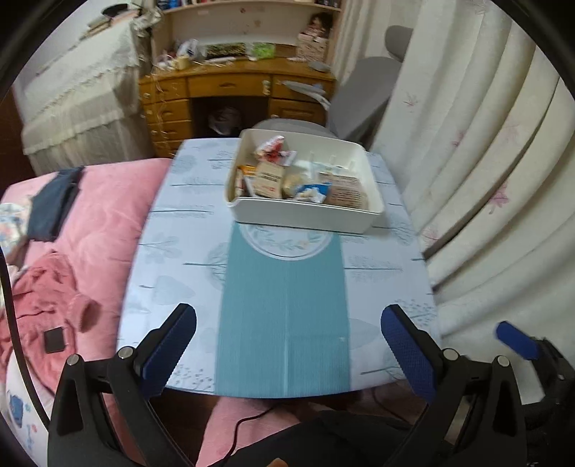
> How far back from the lens is point (154, 170)? (in centimetres) Don't use digits.
seventy centimetres
> Please report the distance between the lens and point (321, 274). (in centimetres) Don't use digits.
forty-three centimetres
> What is the depth value of point (444, 156)? (in centimetres) Don't use digits.
thirty-eight centimetres
> quick q: point (164, 186) farther from cam than point (293, 384)? Answer yes or no.
yes
> Using depth, how far is point (444, 156) from point (305, 331)? (in centimetres) Don't use digits.
forty-eight centimetres
> distance from camera to point (217, 214)? (in centimetres) Don't use digits.
forty-seven centimetres
